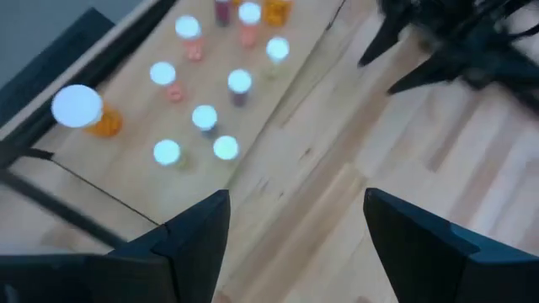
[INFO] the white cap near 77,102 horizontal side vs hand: Left
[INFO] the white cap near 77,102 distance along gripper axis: 17.9 centimetres
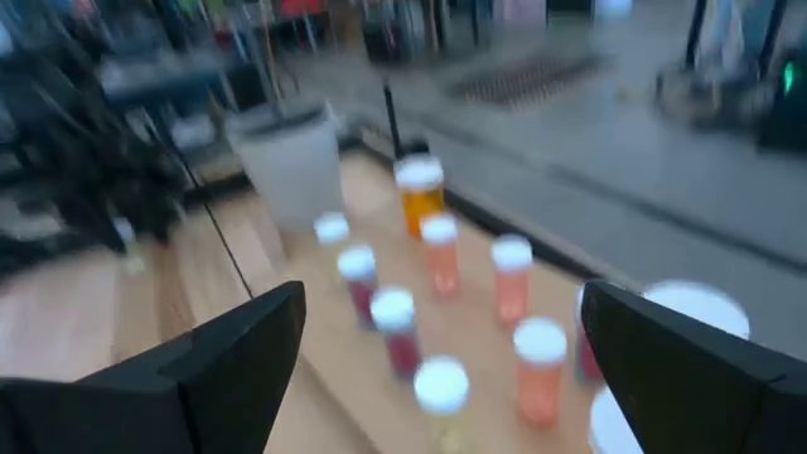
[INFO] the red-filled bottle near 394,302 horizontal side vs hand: Left
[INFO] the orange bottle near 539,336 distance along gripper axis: 8.7 centimetres
